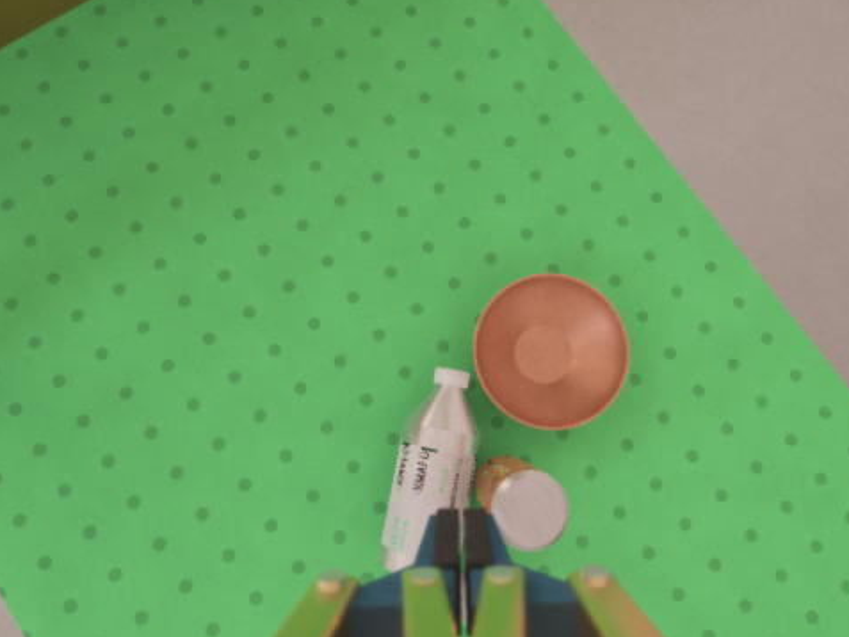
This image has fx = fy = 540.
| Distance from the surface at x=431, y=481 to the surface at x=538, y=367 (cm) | 15.1 centimetres |
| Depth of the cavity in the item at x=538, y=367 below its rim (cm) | 3.3 centimetres |
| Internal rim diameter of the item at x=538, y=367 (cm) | 13.3 centimetres |
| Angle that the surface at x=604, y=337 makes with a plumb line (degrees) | 50° |
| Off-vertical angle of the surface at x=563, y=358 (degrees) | 88° |
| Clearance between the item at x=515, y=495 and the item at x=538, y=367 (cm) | 3.0 centimetres |
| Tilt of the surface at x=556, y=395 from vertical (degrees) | 55° |
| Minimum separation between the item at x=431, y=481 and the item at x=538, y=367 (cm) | 0.6 centimetres |
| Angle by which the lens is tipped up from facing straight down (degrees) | 10° |
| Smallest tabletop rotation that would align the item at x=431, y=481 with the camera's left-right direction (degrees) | 79° |
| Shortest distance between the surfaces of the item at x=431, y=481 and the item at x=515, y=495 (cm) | 0.5 centimetres |
